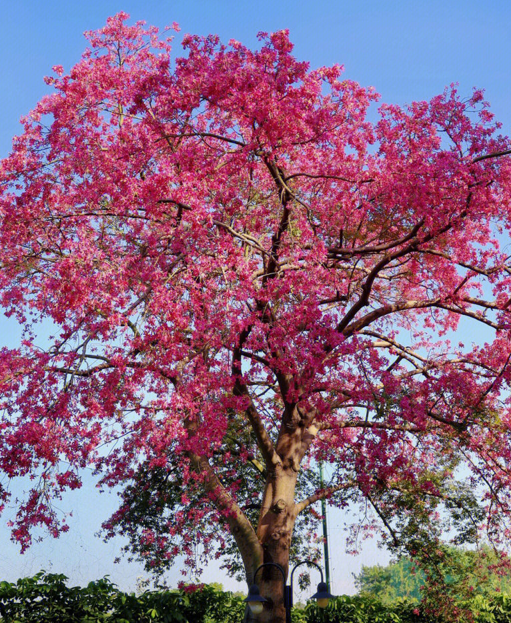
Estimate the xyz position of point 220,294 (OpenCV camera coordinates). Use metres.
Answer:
(-0.56, -0.27, 13.01)

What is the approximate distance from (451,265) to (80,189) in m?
7.18

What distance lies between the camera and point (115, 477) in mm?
17002

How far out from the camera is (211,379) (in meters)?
13.1

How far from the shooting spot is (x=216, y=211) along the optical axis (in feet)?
48.5

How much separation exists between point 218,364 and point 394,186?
4.52m

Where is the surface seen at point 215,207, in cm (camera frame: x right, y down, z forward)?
(-73, -187, 1481)

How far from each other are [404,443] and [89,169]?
9138 mm

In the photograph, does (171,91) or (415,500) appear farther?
(415,500)

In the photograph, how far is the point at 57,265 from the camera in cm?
1361

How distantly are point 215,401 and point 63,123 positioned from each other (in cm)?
552

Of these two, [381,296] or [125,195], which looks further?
[381,296]

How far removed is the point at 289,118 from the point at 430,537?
10.5 meters

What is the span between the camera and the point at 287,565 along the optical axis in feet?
52.9

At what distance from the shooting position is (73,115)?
564 inches

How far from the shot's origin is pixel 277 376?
15.9 meters

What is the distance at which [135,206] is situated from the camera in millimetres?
14180

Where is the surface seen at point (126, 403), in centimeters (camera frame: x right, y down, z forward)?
(-216, 154, 1365)

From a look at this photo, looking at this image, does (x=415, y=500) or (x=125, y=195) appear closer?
(x=125, y=195)

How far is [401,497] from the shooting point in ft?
60.5

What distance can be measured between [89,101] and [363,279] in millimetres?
6322
